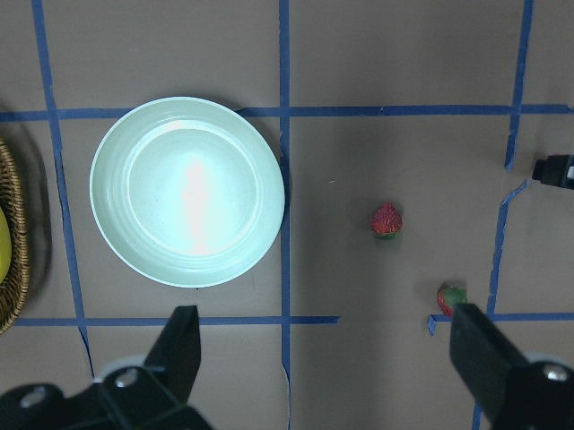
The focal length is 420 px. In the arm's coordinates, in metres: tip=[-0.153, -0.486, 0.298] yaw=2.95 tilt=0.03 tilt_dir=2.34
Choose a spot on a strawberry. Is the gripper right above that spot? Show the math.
Strawberry: pixel (386, 221)
Where the gripper would land: (303, 187)
Gap right in the image ≈ 0.084 m
Gap up in the image ≈ -0.034 m
Image right, in the arm's axes = (cos(yaw), sin(yaw)) = (cos(2.95), sin(2.95)) = (-0.982, 0.190)
Image up, in the arm's axes = (-sin(yaw), cos(yaw)) = (-0.190, -0.982)
Move = gap right × image right + gap up × image up = 0.084 × (-0.982, 0.190) + (-0.034) × (-0.190, -0.982) = (-0.076, 0.049) m
New position = tip + move = (-0.153, -0.486) + (-0.076, 0.049) = (-0.229, -0.437) m
Distance to move = √((-0.076)² + 0.049²) = 0.090 m
Lined up (within 0.02 m)? 0.090 ≥ 0.02, so no
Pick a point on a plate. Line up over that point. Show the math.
Plate: pixel (188, 192)
Where the gripper would land: (303, 187)
Gap right in the image ≈ -0.122 m
Gap up in the image ≈ 0.000 m
Image right, in the arm's axes = (cos(yaw), sin(yaw)) = (cos(2.95), sin(2.95)) = (-0.982, 0.190)
Image up, in the arm's axes = (-sin(yaw), cos(yaw)) = (-0.190, -0.982)
Move = gap right × image right + gap up × image up = -0.122 × (-0.982, 0.190) + 0.000 × (-0.190, -0.982) = (0.120, -0.023) m
New position = tip + move = (-0.153, -0.486) + (0.120, -0.023) = (-0.033, -0.509) m
Distance to move = √(0.120² + (-0.023)²) = 0.122 m
Already lined up (within 0.02 m)? 0.122 ≥ 0.02, so no
